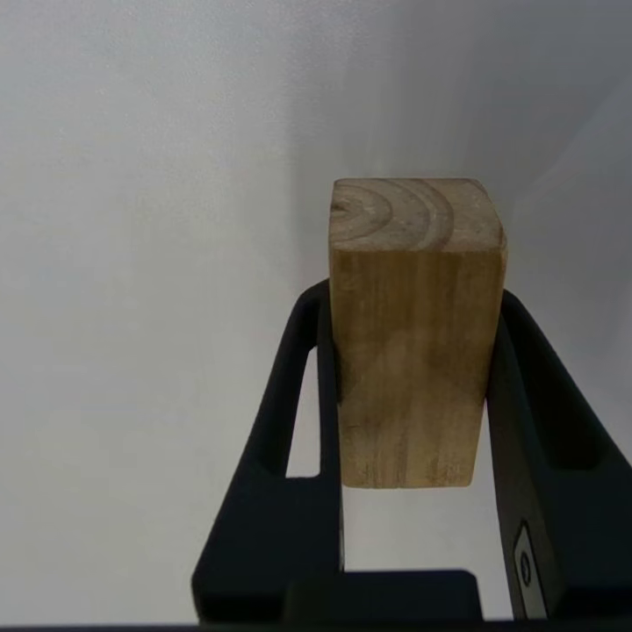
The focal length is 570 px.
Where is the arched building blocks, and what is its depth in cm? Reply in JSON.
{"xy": [415, 333], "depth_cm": 10.2}
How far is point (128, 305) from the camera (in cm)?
16.1
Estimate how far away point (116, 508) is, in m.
0.215
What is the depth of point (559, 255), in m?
0.139
